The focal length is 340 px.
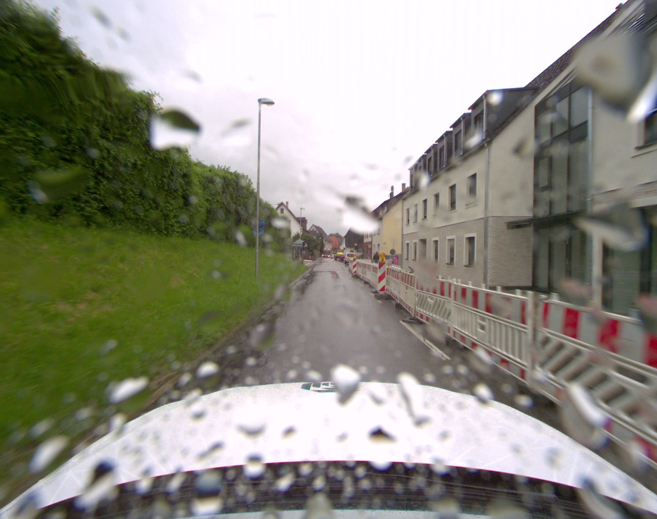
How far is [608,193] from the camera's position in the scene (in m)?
8.21

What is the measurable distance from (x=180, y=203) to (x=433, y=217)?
589 inches

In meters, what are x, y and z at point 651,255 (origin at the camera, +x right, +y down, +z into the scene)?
(6.76, -0.10, 7.30)

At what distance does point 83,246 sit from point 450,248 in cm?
1686

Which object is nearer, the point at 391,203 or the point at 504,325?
the point at 504,325

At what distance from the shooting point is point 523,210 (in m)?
14.1

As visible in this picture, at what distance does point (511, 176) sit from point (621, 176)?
20.9 ft

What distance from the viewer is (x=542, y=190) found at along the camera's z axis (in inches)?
537

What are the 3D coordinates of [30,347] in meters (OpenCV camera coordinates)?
(-3.10, 0.90, 3.56)

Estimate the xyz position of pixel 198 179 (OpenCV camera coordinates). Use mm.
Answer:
(-6384, -3885, 16670)

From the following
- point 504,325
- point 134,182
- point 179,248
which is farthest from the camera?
point 179,248

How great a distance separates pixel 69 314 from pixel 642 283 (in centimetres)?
1054

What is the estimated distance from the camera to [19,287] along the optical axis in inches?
174

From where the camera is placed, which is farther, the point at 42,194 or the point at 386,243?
the point at 386,243

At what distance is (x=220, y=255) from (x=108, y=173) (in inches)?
223

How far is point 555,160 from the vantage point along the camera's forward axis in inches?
554

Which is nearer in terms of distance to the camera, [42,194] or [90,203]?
[42,194]

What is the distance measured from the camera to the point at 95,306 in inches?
204

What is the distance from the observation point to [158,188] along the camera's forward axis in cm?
1161

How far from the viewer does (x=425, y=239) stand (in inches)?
985

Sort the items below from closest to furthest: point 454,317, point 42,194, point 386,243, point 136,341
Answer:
point 136,341 → point 454,317 → point 42,194 → point 386,243

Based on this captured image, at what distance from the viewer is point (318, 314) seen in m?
9.04

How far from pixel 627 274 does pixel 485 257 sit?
581 centimetres
